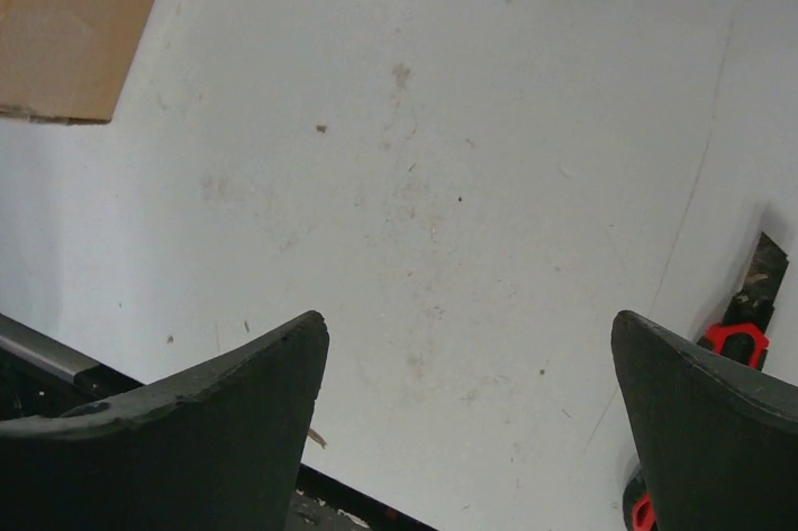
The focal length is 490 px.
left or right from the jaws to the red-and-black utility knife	right
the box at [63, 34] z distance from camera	27.0 centimetres
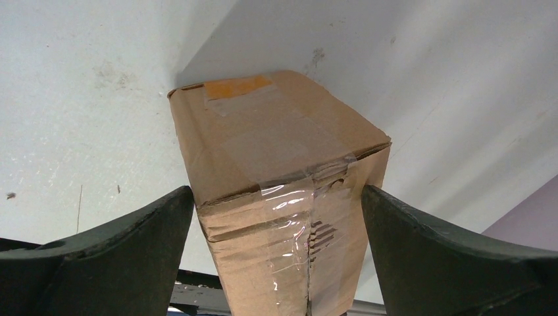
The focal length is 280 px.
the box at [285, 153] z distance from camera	13.6 centimetres
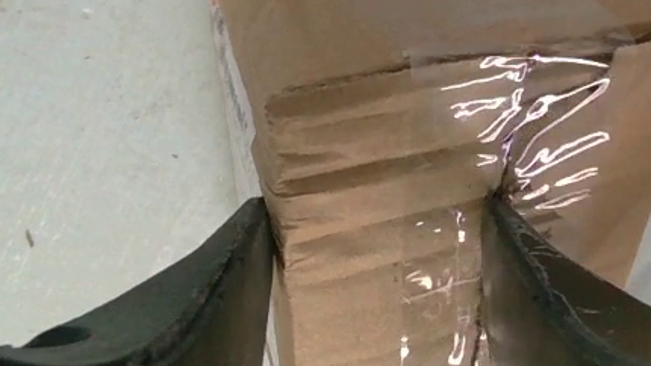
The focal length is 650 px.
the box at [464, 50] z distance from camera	11.5 centimetres
